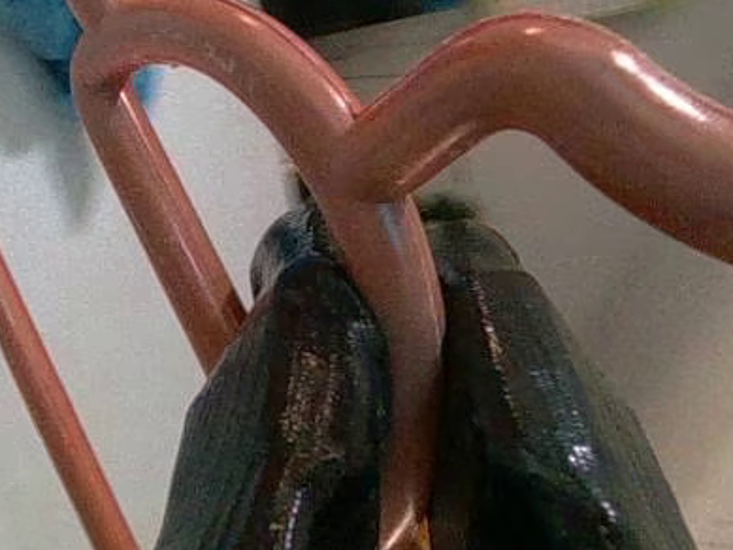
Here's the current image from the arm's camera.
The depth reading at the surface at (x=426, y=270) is 7.4 centimeters.
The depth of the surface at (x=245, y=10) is 7.5 centimeters.
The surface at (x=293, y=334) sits 6.8 centimeters from the camera.
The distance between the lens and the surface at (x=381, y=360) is 7.2 centimeters.
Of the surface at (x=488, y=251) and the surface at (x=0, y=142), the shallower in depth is the surface at (x=488, y=251).
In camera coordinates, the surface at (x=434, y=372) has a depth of 7.5 centimeters.
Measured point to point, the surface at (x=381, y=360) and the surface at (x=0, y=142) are 25.6 centimeters apart.
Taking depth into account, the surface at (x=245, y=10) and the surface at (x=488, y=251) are 3.6 centimeters apart.
